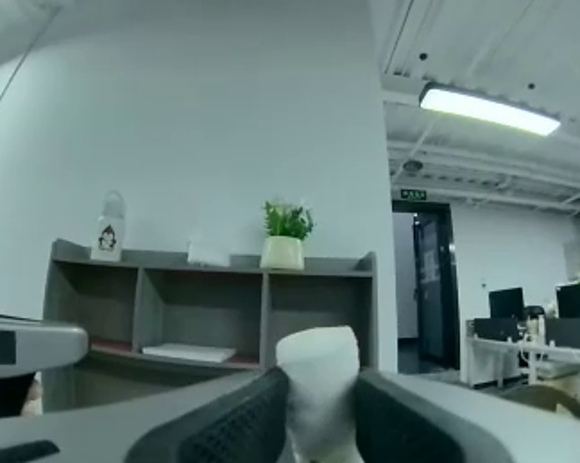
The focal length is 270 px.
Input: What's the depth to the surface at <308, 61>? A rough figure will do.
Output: 36 inches or so.
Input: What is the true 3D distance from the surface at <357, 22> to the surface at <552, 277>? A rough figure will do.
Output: approx 166 inches
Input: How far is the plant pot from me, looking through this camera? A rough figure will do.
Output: About 24 inches from the camera.
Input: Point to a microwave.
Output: I can't answer that: there isn't a microwave in the photo.
